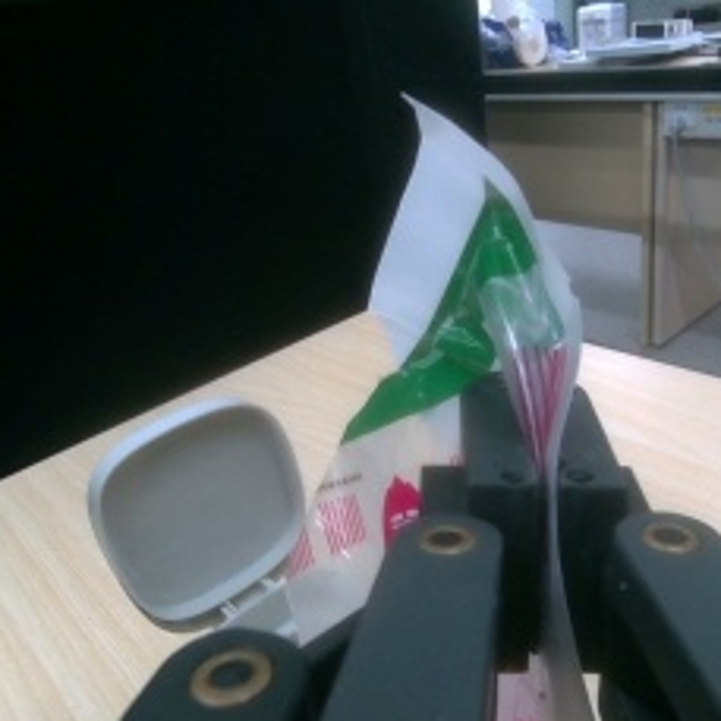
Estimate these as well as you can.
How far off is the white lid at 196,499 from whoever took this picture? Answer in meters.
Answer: 0.249 meters
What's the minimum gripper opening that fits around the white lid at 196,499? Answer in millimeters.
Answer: 74 millimeters
